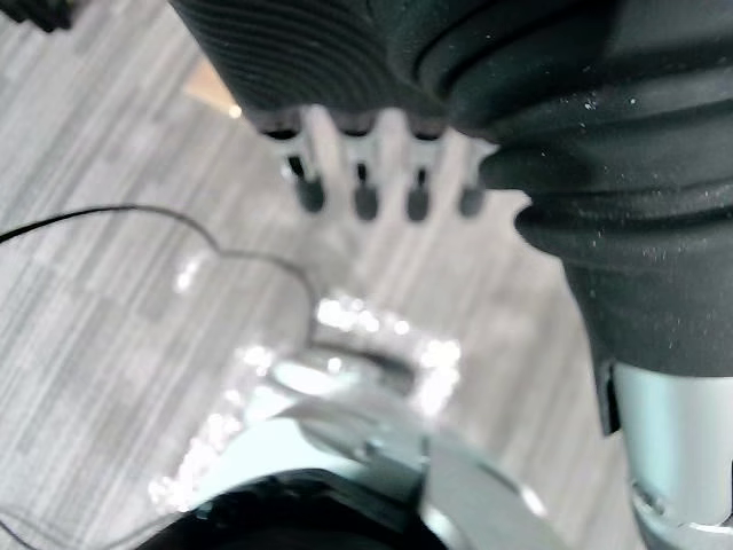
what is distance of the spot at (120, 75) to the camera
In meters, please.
Approximately 0.765m
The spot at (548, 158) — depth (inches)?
Approximately 2.3in
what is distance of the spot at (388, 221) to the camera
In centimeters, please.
Approximately 62.6cm
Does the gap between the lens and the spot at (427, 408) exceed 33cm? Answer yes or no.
Yes
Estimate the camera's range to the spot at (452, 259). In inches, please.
Approximately 23.7in
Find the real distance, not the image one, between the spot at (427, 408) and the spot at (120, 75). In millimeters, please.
Approximately 941mm
